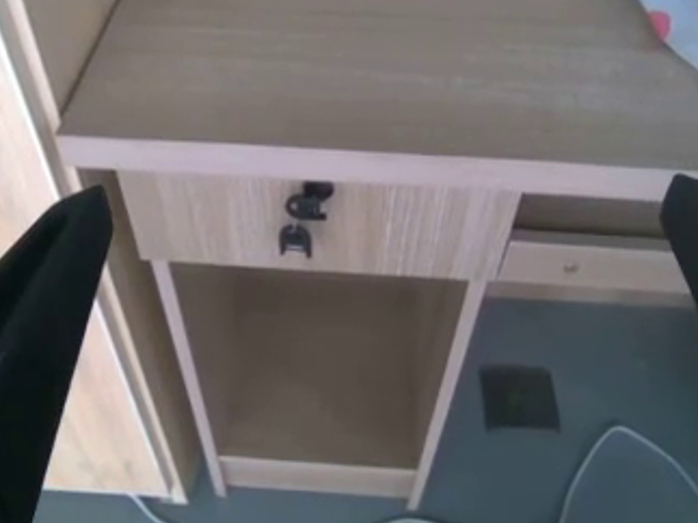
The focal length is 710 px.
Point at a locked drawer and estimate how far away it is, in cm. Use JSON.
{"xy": [223, 221], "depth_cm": 52.9}
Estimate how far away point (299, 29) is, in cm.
53.9
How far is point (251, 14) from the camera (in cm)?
55.1
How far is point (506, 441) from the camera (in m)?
1.057
